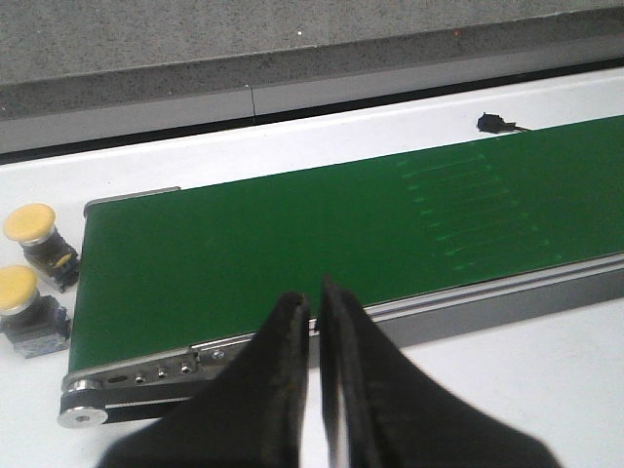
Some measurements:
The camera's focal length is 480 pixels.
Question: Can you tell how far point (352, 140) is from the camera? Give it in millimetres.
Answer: 566mm.

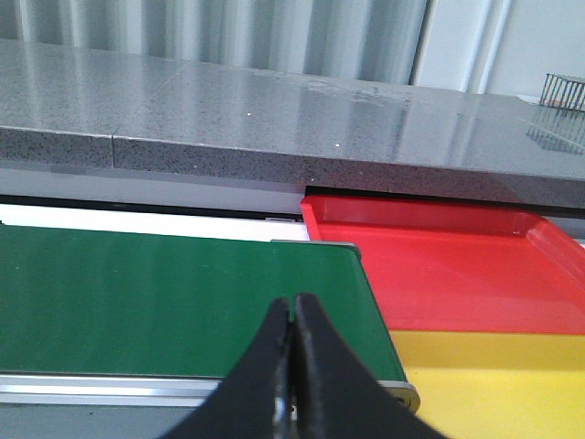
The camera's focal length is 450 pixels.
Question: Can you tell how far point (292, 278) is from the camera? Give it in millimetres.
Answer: 338mm.

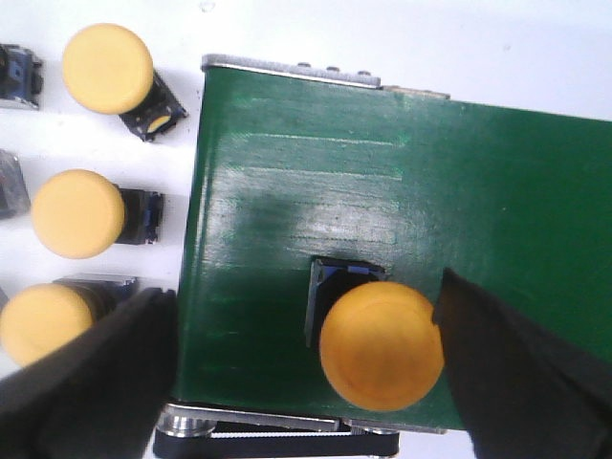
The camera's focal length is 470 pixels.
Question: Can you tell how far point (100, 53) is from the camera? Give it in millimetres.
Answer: 202mm.

